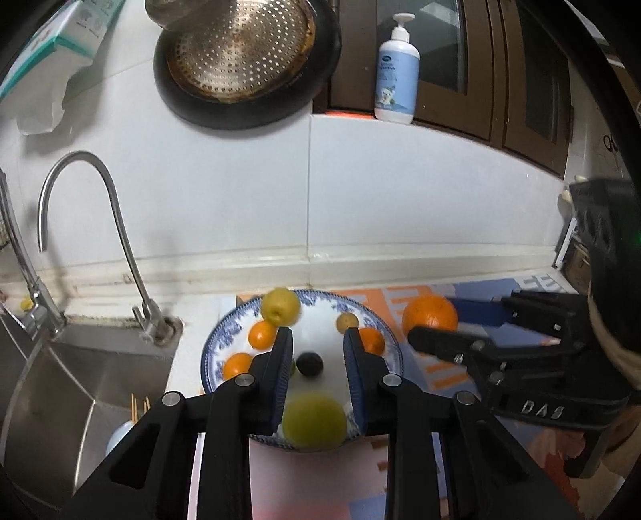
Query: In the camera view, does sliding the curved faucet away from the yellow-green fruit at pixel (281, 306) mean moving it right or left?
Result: left
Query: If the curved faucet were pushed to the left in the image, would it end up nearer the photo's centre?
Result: no
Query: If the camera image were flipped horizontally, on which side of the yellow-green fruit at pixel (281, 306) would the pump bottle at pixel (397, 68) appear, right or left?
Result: left
